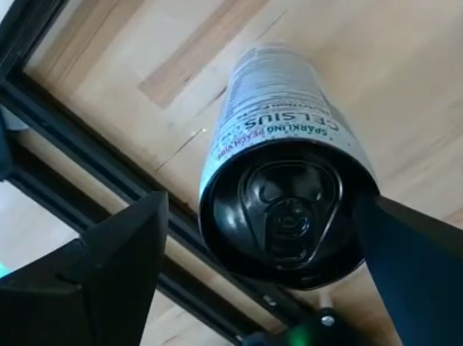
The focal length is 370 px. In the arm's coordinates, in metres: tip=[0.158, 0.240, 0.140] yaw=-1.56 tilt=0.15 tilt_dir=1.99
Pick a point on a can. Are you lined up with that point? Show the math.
Can: at (286, 174)
Spot straight below the gripper: (265, 208)
Error right in the picture ≈ 0.006 m
Error up in the picture ≈ 0.012 m
Picture right, in the arm's axes = (cos(yaw), sin(yaw)) = (cos(-1.56), sin(-1.56)) = (0.011, -1.000)
Picture up, in the arm's axes = (-sin(yaw), cos(yaw)) = (1.000, 0.011)
Move = error right × picture right + error up × picture up = 0.006 × (0.011, -1.000) + 0.012 × (1.000, 0.011) = (0.012, -0.006) m
New position = tip + move = (0.158, 0.240) + (0.012, -0.006) = (0.170, 0.234) m
Distance to move = √(0.012² + (-0.006)²) = 0.013 m
Lined up (within 0.02 m)? 0.013 < 0.02, so yes
